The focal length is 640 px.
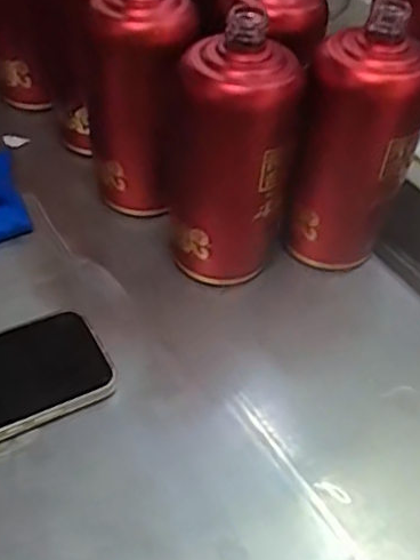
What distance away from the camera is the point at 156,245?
507mm

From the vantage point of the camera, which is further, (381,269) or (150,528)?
(381,269)

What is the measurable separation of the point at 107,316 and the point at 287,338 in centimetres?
13.1

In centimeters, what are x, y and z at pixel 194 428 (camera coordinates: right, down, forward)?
(-1.0, 9.3, 40.0)

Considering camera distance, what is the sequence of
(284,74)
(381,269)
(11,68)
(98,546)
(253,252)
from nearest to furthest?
1. (98,546)
2. (284,74)
3. (253,252)
4. (381,269)
5. (11,68)

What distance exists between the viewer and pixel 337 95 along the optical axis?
41.2 centimetres

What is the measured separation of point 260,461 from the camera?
384mm

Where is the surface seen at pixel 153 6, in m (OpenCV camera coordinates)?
(-0.038, -0.185, 0.439)

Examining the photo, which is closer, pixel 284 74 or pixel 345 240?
pixel 284 74

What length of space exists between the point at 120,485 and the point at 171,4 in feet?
1.029

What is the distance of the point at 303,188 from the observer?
464 millimetres

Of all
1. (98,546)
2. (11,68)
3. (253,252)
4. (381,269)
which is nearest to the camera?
(98,546)

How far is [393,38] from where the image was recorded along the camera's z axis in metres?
0.405

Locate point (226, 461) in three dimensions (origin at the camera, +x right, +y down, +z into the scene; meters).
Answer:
(0.010, 0.109, 0.383)

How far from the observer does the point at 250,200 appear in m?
0.423

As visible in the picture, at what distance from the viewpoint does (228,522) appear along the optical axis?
35.3 cm

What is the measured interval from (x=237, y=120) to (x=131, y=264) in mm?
150

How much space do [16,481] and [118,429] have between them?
0.066m

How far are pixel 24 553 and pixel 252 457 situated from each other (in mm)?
140

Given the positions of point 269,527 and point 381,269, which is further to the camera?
point 381,269

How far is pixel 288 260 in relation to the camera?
0.504 m

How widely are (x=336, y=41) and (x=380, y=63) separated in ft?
0.104

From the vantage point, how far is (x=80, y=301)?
1.482 ft
